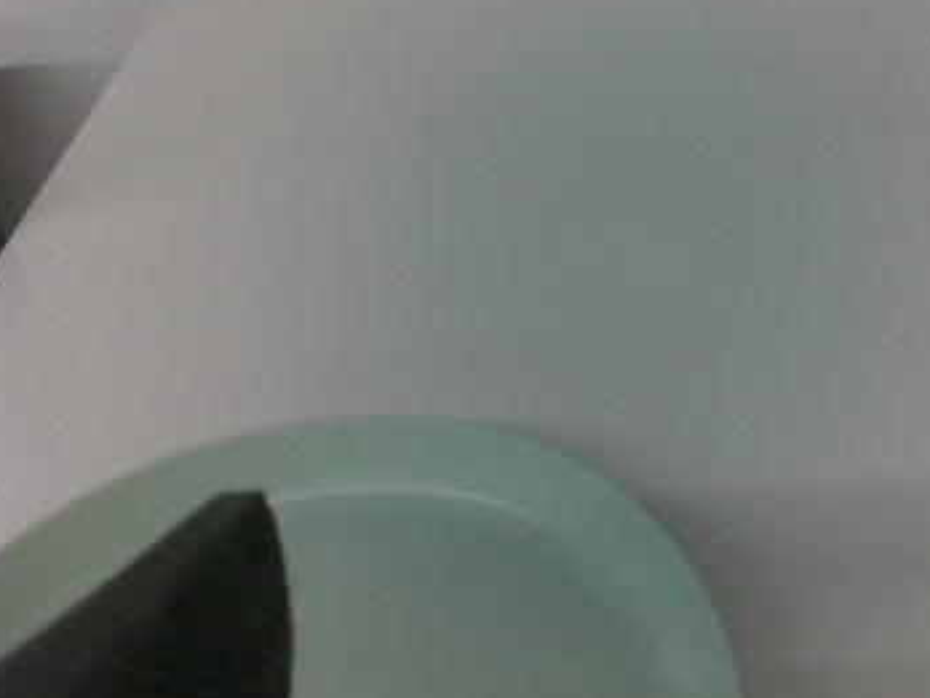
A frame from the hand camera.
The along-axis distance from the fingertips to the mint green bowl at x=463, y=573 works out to 146 mm.
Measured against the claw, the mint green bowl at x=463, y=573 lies left.
